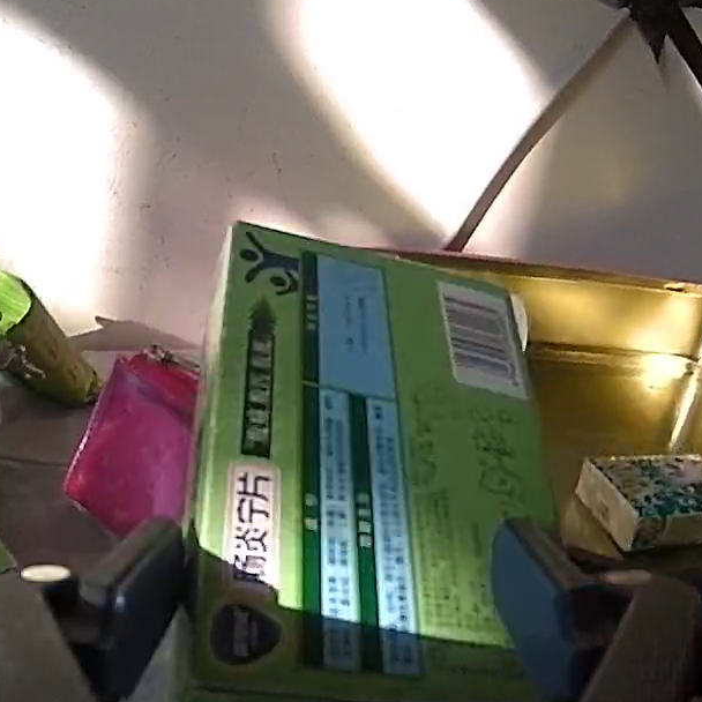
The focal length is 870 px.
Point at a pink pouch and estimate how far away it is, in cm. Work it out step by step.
Position in the image: (128, 472)
Opposite edges: (109, 529), (178, 360)
Size in the image = √((178 - 109)² + (529 - 360)²) = 183 px
Physical size ≈ 7.4 cm
Distance = focal length · physical size / size in the image = 870 · 7.4 / 183 = 35.2 cm
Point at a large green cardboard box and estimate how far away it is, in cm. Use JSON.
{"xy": [366, 415], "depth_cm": 17.4}
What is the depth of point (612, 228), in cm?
59.6
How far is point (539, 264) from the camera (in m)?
0.59
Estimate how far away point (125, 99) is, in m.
0.44
